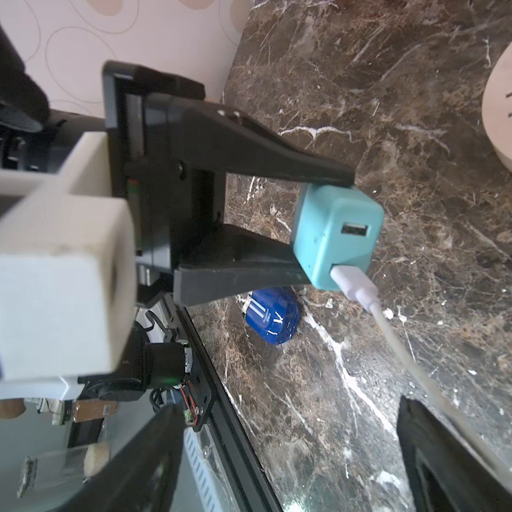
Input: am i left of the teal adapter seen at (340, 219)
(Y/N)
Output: Y
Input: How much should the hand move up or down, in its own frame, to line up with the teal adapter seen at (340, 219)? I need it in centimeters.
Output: up 4.8 cm
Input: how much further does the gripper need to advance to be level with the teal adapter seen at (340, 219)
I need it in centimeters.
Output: 4.7 cm
